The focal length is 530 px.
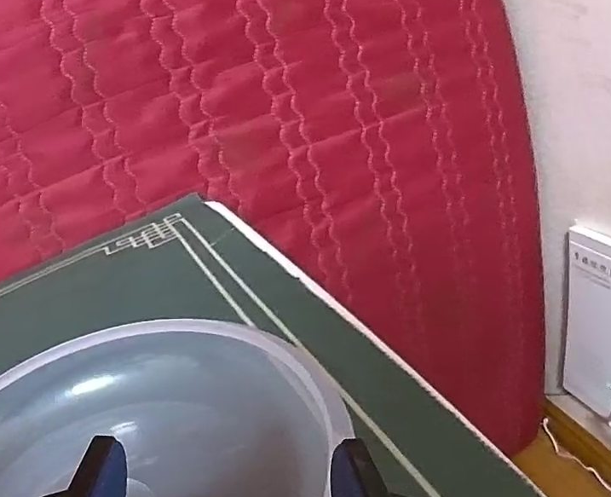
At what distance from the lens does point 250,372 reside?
0.774 ft

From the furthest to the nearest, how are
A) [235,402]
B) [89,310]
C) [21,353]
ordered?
[89,310]
[21,353]
[235,402]

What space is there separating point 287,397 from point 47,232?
402mm

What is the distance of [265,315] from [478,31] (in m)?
0.539

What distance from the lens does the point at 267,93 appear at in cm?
56.3

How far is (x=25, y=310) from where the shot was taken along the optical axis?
0.410 meters

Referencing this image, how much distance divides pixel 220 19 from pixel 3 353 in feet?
1.297

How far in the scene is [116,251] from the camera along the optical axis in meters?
0.480

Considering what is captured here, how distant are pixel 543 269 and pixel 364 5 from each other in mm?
518

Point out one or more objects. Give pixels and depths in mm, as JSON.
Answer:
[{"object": "bowl", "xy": [309, 392], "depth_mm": 202}]

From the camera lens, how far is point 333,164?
0.611m

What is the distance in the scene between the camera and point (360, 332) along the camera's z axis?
0.922ft

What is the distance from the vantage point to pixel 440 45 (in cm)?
62.7

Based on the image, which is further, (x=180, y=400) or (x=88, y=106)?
(x=88, y=106)

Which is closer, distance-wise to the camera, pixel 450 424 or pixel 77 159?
pixel 450 424

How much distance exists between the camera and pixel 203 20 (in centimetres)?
51.4

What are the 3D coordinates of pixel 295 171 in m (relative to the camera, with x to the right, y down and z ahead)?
(-0.010, -0.087, 0.596)

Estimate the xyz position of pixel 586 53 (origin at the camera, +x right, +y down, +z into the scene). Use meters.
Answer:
(0.379, -0.265, 0.592)
